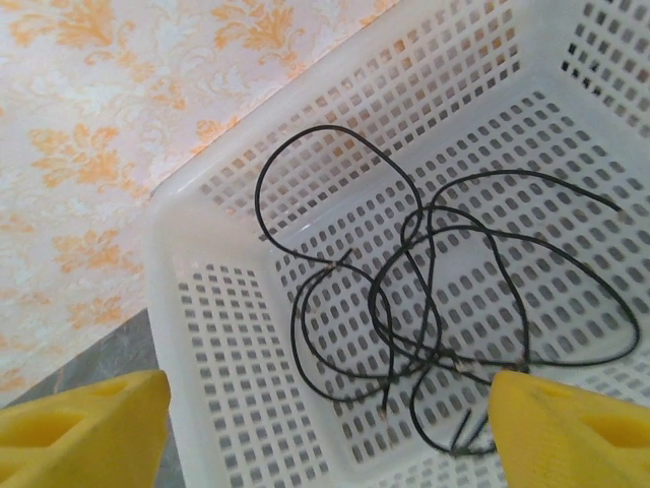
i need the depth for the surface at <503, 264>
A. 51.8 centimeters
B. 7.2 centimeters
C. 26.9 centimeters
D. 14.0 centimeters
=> C.
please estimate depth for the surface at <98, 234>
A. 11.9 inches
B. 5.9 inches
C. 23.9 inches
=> A.
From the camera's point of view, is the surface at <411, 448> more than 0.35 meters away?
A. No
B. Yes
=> A.
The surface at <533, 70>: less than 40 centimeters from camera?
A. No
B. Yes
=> B.
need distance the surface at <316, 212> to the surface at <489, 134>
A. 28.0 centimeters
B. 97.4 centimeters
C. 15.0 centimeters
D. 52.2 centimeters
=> C.
